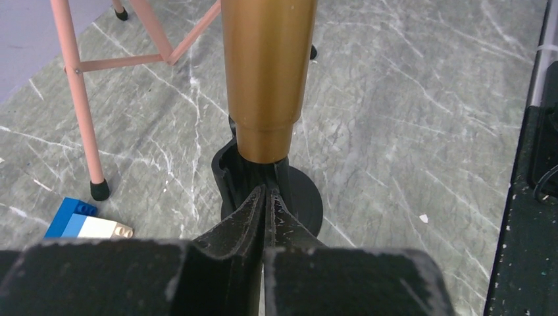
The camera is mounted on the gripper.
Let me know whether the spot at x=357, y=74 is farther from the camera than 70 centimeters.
nope
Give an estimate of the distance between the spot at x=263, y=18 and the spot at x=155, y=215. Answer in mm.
314 millimeters
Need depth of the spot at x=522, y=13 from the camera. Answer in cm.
43.4 centimeters
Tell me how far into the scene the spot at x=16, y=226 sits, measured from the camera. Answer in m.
0.351 meters
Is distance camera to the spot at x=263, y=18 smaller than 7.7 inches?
yep
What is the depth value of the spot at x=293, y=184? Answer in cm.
32.7 centimeters
